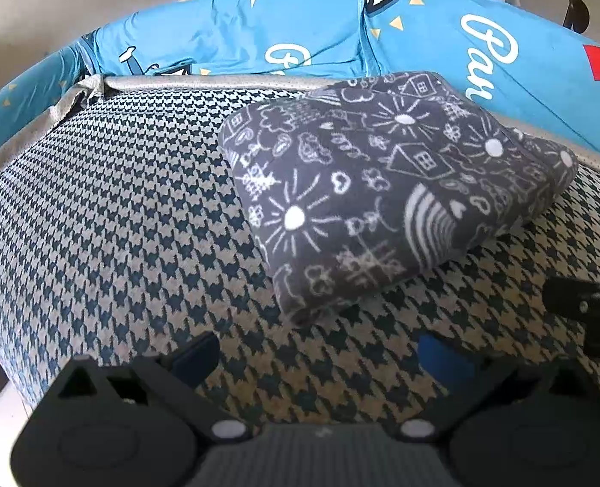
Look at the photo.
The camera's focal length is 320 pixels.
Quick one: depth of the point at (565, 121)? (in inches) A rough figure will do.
roughly 12 inches
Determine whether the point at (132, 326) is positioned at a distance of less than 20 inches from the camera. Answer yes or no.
yes
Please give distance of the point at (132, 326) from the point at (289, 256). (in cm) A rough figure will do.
roughly 13 centimetres
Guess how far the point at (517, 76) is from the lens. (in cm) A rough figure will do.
roughly 30 centimetres
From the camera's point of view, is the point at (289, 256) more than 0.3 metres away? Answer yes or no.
no
